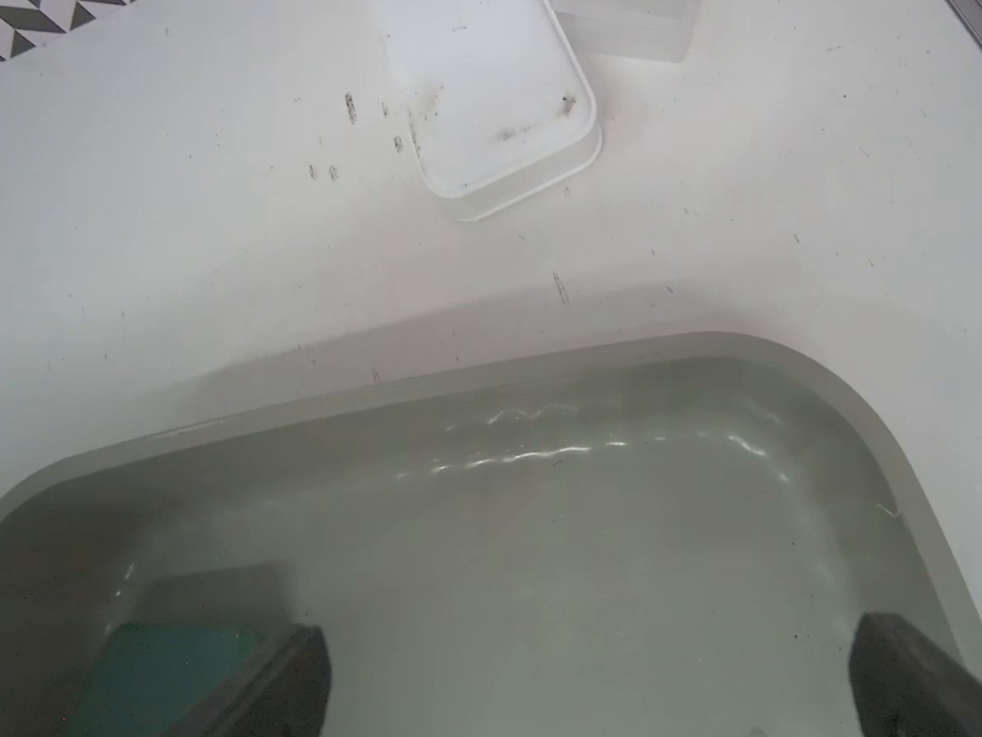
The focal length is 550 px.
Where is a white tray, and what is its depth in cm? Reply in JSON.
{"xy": [474, 41], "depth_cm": 28.1}
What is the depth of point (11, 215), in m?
0.338
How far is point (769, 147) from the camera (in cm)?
26.1
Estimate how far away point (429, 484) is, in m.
0.241
